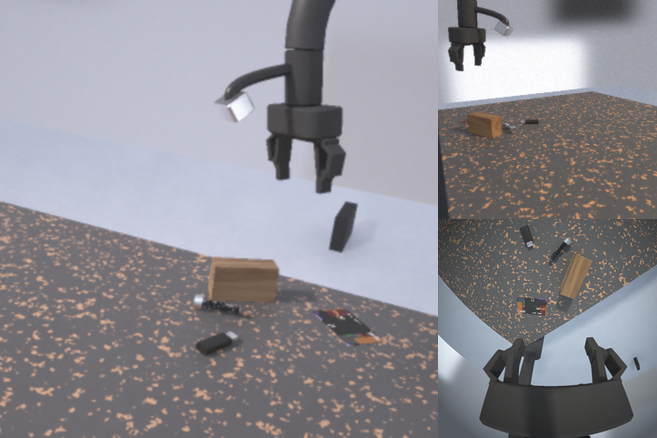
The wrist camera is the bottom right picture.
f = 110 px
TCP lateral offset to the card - left 0.062 m
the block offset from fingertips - right 0.040 m; up 0.066 m; forward 0.107 m
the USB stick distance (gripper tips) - 0.220 m
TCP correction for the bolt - right 0.007 m; up 0.114 m
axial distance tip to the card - 0.177 m
